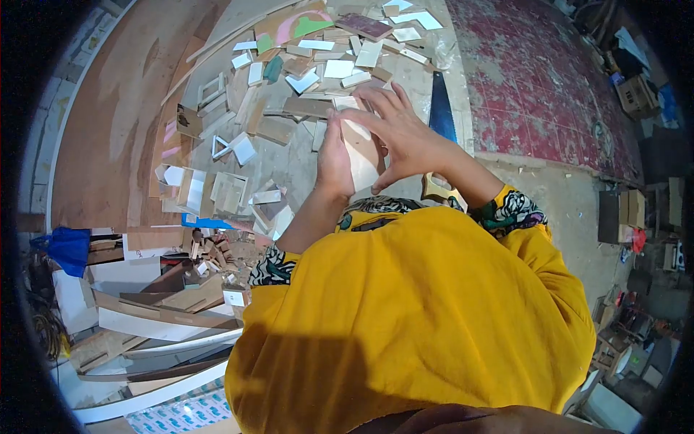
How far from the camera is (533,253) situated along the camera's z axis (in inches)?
8.39

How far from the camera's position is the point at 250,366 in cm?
16.9

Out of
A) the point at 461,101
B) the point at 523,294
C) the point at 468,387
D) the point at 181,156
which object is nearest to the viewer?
the point at 468,387

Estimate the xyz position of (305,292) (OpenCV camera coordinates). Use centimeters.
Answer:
(-5.9, 7.5, 23.3)

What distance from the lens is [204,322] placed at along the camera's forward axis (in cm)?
106.4

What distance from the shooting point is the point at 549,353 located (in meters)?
0.11

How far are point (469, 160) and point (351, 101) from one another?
18.6 cm

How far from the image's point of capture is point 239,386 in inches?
6.00

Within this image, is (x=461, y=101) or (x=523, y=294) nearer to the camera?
(x=523, y=294)

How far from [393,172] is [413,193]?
0.930 feet

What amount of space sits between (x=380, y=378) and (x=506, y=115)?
5.070 feet

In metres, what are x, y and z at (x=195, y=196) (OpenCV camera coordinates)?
(-0.580, -0.098, 0.626)

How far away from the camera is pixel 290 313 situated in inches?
8.65

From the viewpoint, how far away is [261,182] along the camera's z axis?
603 millimetres

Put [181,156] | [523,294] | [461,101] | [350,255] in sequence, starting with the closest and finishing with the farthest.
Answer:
[523,294]
[350,255]
[461,101]
[181,156]

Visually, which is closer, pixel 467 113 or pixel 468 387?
pixel 468 387

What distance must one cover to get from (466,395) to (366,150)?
1.014 ft

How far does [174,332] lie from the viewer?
89.1cm

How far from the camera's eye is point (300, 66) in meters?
0.55

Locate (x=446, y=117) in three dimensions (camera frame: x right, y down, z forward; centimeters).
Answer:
(24.8, -30.3, 54.5)

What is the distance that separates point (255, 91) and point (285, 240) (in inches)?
23.65

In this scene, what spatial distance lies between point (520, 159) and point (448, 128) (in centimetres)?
98.4

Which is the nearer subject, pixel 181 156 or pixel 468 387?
pixel 468 387
